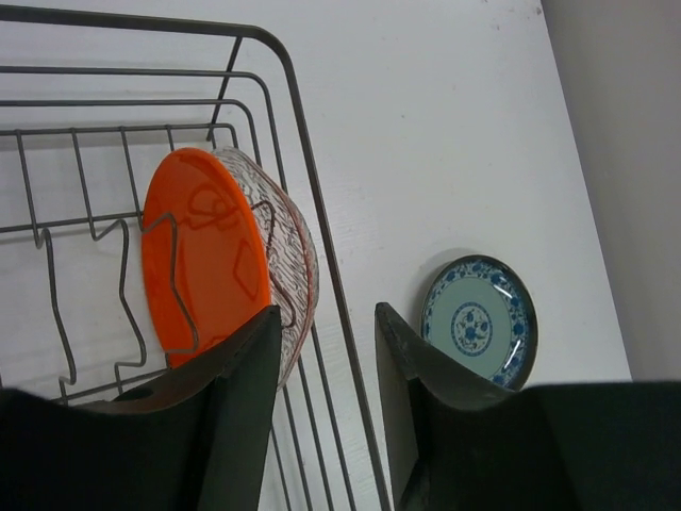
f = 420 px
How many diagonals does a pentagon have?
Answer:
A pentagon has five diagonals.
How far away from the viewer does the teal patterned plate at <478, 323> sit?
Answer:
About 42.9 centimetres from the camera.
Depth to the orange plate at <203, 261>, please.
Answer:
Looks like 22.8 centimetres.
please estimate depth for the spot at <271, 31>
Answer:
Roughly 37.6 centimetres from the viewpoint.
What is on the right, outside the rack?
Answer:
A blue-patterned plate
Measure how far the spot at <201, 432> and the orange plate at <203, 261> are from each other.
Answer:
About 17.4 centimetres apart.
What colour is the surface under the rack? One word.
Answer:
White
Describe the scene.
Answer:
A wire dish rack stands on a white surface, holding an orange plate and a clear, textured plate or dish upright. To the right of the rack lies a small plate with a blue floral pattern. Two dark gripper fingers reach in from the bottom of the view.
